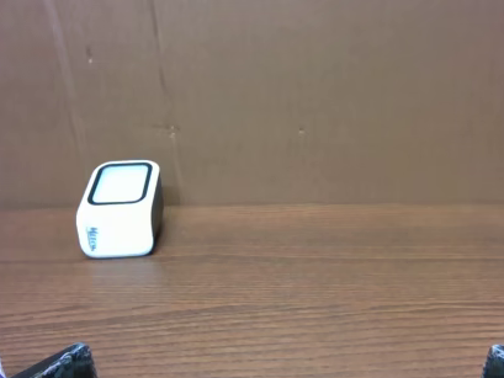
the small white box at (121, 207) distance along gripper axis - 14.8 inches
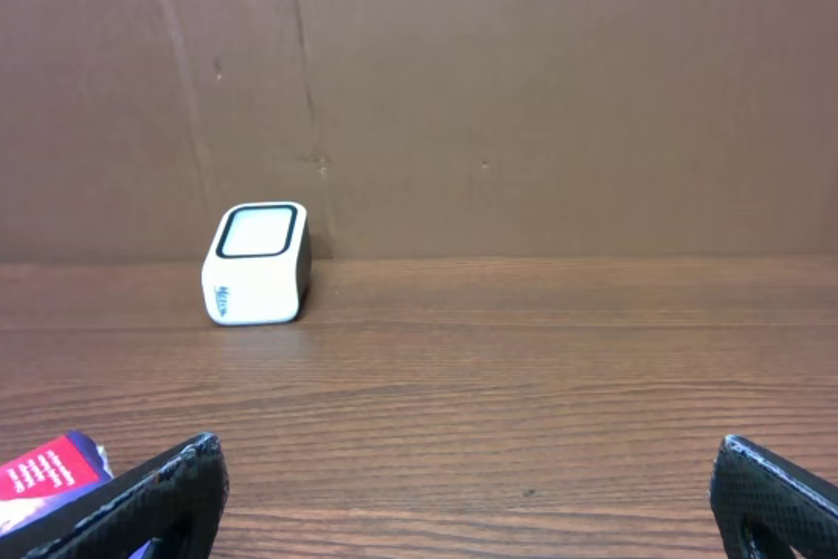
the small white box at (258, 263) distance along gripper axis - 14.7 inches
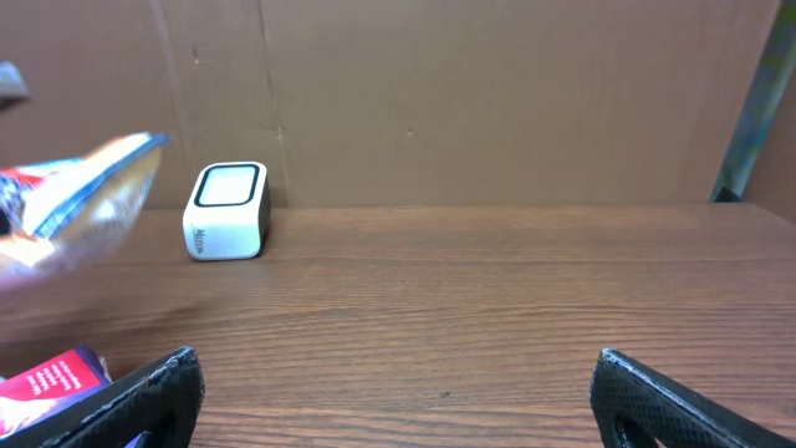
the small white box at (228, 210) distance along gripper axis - 14.7 inches
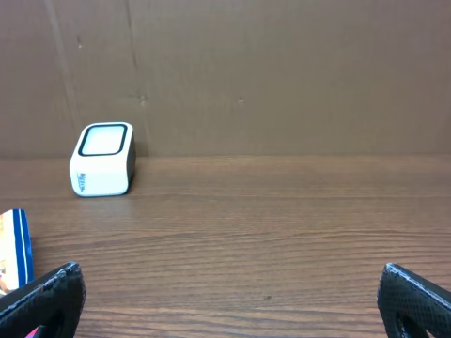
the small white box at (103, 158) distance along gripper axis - 14.8 inches
